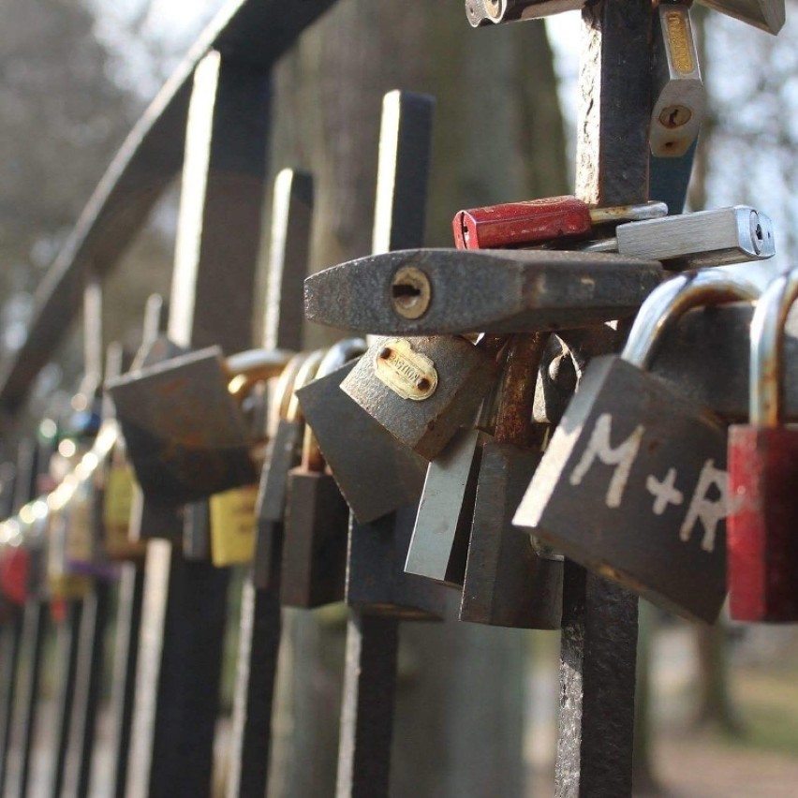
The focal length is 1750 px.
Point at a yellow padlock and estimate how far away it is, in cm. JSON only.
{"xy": [233, 526], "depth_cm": 55.2}
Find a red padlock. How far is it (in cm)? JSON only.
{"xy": [541, 221], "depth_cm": 35.9}
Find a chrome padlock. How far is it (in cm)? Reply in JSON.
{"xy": [642, 469], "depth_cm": 30.5}
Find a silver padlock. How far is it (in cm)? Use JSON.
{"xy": [696, 239], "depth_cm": 34.2}
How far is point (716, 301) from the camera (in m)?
0.33
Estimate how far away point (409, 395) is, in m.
0.37
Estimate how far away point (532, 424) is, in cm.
36.8
